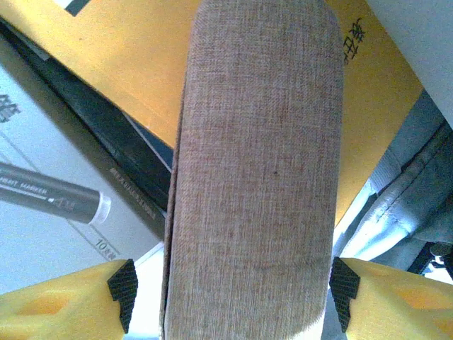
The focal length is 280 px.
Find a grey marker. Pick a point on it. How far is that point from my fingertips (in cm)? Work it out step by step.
Where the fingertips would meet: pixel (234, 271), depth ≈ 9.4 cm
Grey marker: pixel (49, 195), depth ≈ 10.5 cm
Forward = object depth - fingertip depth = 10.5 - 9.4 = 1.1 cm
Right of the fingertips ≈ -7.1 cm
Down from the fingertips ≈ -2.5 cm
Distance = √(forward² + right² + down²) = √(1.1² + (-7.1)² + (-2.5)²) = 7.6 cm
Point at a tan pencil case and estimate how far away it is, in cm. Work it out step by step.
Pixel: (255, 178)
Opposite edges: (174, 164), (337, 177)
Span in pixels = √((337 - 174)² + (177 - 164)²) = 164 px
True span ≈ 5.2 cm
Distance = focal length · true span / span in pixels = 280 · 5.2 / 164 = 8.9 cm
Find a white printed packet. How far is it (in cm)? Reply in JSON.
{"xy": [42, 241], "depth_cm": 10.7}
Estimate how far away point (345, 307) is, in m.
0.084
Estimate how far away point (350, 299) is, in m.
0.080
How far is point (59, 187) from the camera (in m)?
0.106
